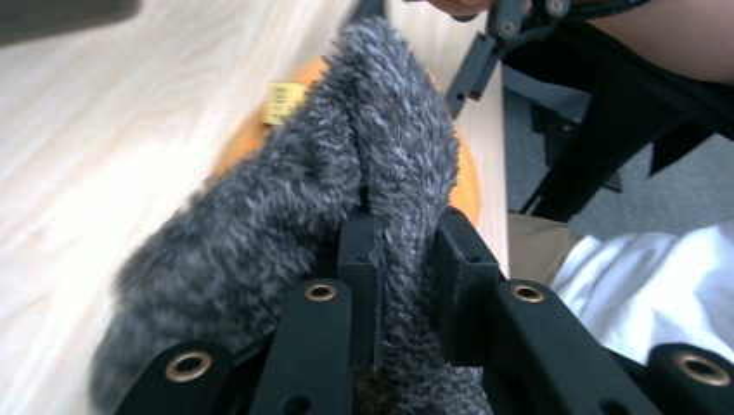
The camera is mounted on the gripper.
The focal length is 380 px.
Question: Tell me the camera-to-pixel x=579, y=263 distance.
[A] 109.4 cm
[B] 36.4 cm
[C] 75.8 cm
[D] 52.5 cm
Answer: B

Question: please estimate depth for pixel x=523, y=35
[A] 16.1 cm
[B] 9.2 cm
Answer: A

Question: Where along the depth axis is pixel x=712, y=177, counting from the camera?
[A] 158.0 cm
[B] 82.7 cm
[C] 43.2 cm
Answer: A

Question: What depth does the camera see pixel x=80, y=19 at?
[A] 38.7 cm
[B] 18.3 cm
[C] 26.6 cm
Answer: C

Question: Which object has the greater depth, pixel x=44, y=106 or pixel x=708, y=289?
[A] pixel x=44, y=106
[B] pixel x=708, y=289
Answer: B

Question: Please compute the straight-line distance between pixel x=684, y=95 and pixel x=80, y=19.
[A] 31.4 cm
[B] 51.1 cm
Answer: B

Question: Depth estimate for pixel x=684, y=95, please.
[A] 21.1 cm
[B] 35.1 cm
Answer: B

